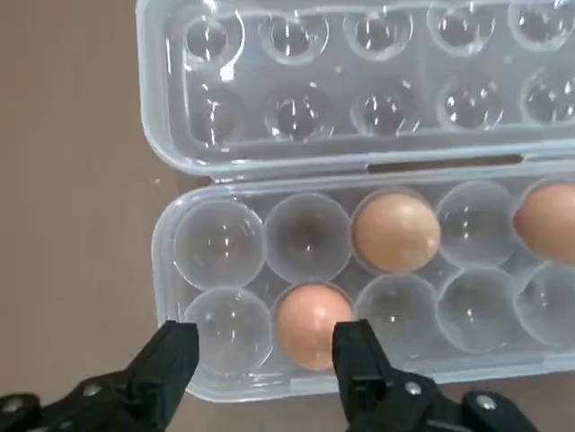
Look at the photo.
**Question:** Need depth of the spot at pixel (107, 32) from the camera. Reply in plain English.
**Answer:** The camera is separated from the spot at pixel (107, 32) by 193 millimeters.

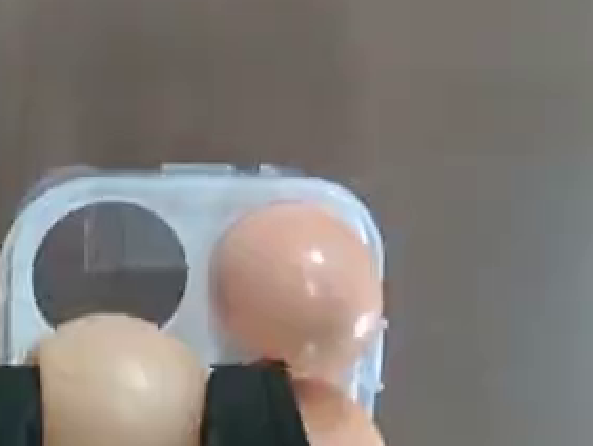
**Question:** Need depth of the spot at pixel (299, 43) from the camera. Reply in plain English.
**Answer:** The camera is separated from the spot at pixel (299, 43) by 241 millimeters.

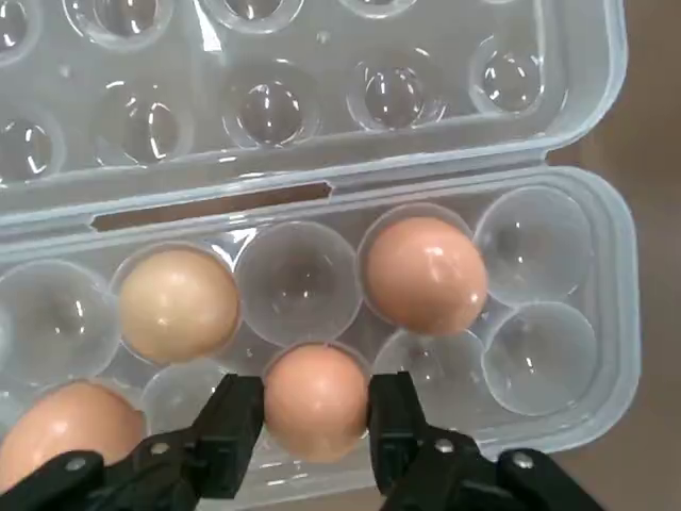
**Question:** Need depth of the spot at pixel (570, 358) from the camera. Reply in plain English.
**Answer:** The camera is separated from the spot at pixel (570, 358) by 172 millimeters.

